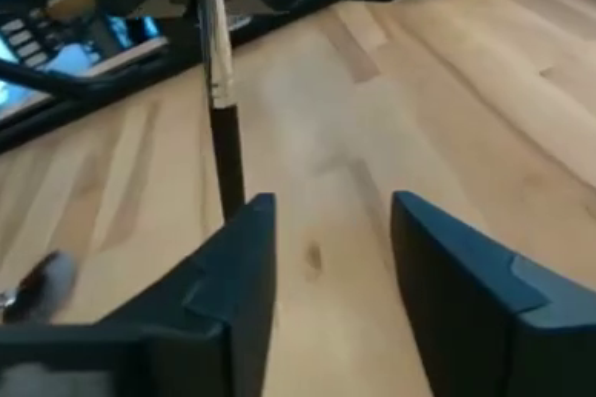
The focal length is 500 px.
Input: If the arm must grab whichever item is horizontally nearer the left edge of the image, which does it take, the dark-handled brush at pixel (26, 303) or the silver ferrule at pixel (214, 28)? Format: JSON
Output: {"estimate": "the dark-handled brush"}
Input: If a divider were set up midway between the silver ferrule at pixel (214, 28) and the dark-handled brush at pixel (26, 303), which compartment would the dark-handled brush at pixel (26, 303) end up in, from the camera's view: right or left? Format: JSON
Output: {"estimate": "left"}
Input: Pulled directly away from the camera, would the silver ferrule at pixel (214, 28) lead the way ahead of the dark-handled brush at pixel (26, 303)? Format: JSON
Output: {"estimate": "no"}
